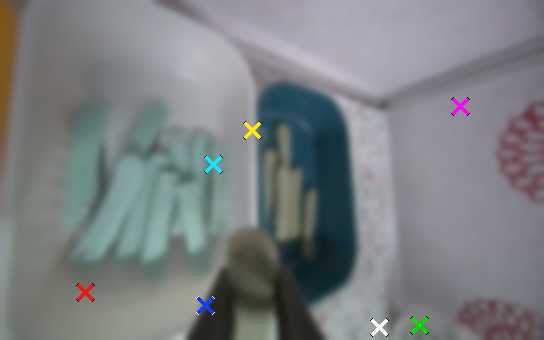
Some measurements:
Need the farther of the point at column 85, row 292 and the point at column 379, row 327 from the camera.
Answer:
The point at column 379, row 327
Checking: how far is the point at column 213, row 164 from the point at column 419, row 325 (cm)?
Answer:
51.3 centimeters
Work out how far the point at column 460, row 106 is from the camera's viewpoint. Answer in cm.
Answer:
44.5 centimeters
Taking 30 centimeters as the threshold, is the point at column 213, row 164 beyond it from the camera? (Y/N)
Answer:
N
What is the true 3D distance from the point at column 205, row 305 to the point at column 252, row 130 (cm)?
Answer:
15.7 centimeters
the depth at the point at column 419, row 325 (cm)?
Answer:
38.4 centimeters
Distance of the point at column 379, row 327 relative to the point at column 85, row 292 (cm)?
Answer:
48.5 centimeters
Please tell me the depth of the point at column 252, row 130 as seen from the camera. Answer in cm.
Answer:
20.1 centimeters
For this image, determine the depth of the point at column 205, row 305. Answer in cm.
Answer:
7.0 centimeters
